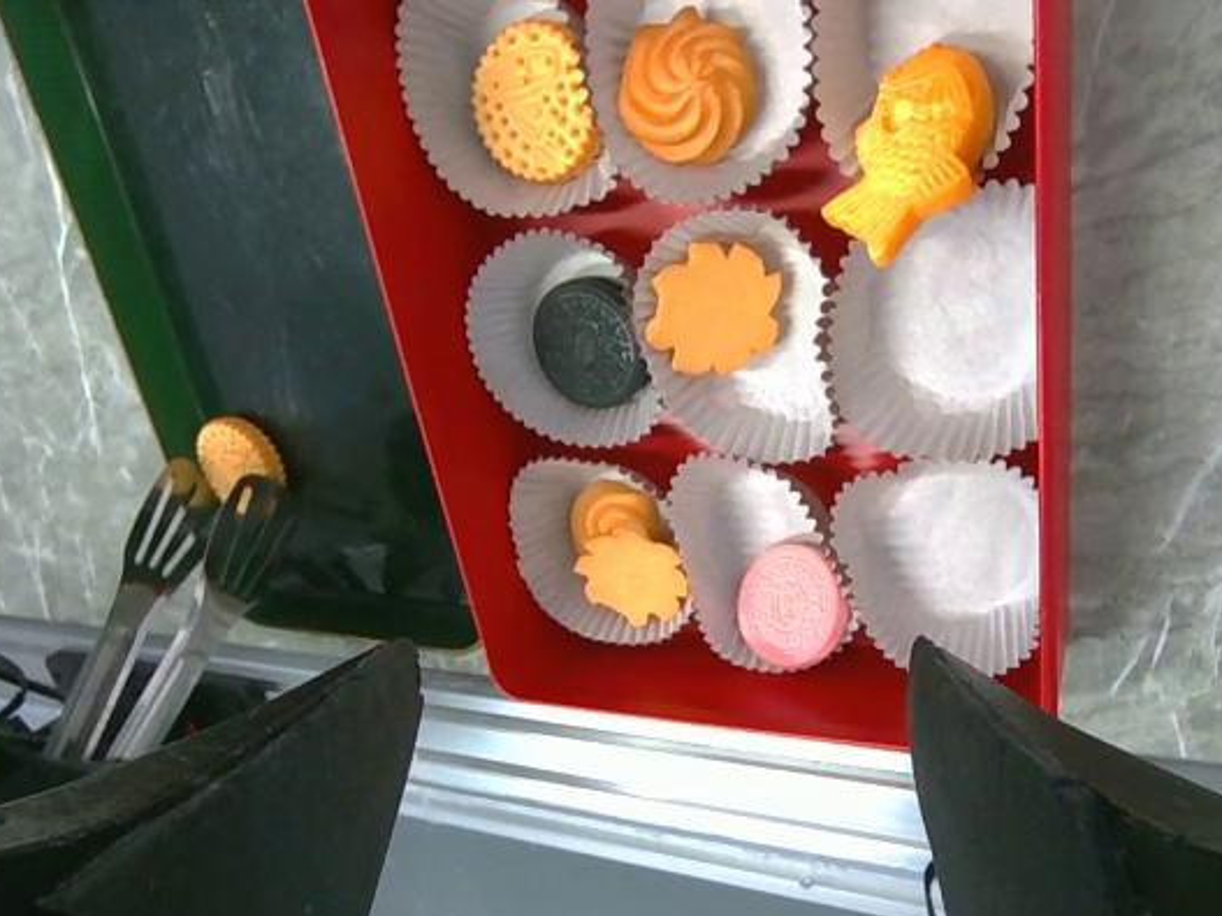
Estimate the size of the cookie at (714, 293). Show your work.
Actual size: about 4.1 cm
Edge pixels: (714, 242), (714, 372)
Apparent size = 372 - 242 = 130 px
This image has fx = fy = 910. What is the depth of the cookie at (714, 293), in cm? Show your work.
Depth = focal length * actual size / apparent size = 910 * 4.1 / 130 = 28.7 cm
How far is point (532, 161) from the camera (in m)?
0.301
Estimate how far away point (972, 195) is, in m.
0.250
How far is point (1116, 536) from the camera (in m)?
0.288
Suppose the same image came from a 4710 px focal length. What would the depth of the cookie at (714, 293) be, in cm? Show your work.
Depth = focal length * actual size / apparent size = 4710 * 4.1 / 130 = 148.5 cm
